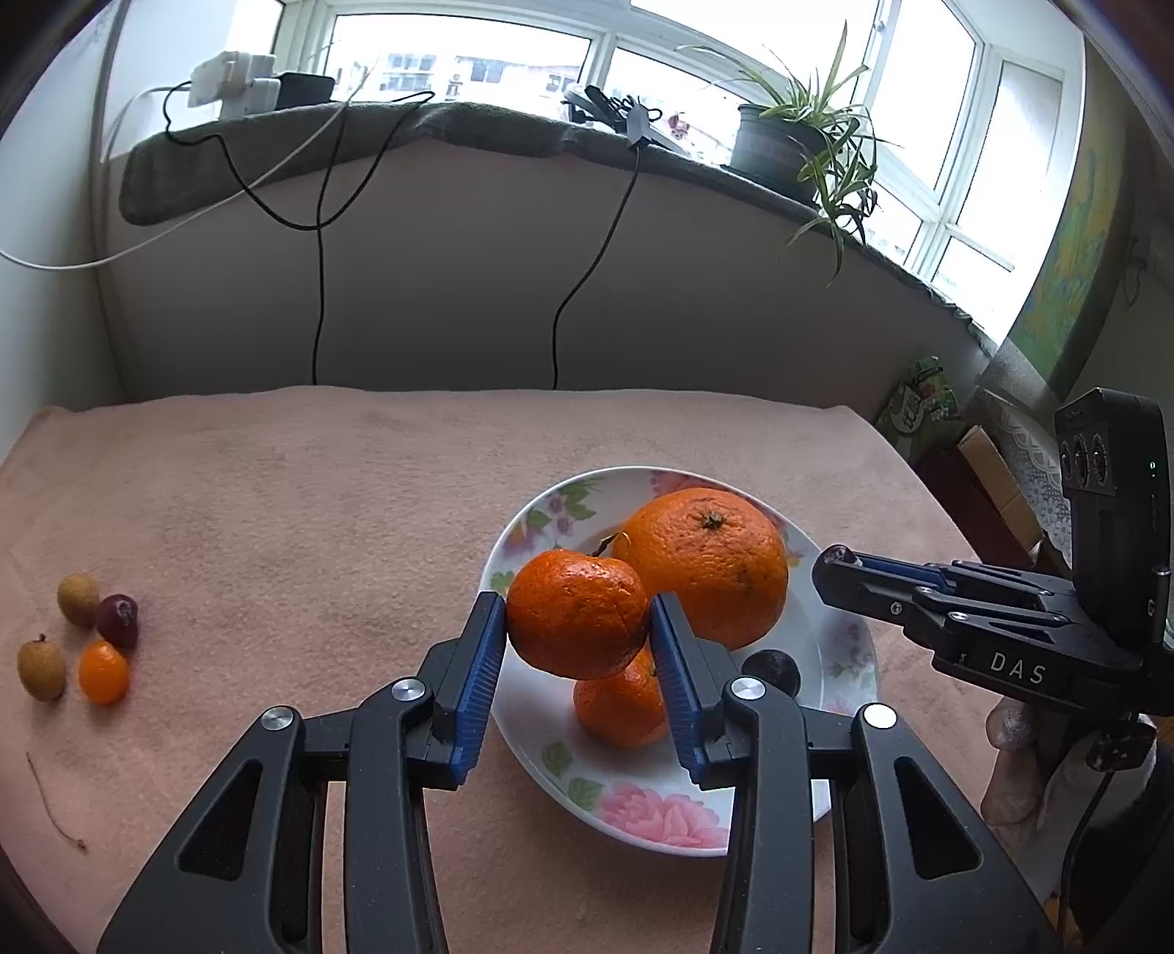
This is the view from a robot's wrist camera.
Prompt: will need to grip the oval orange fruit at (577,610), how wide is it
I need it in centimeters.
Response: I'd put it at 3.6 centimeters.

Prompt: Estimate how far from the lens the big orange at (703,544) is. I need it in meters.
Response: The camera is 0.156 meters from the big orange at (703,544).

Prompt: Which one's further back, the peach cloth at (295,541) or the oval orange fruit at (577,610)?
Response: The peach cloth sits farther back.

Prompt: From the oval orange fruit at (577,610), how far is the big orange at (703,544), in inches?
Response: roughly 2.7 inches

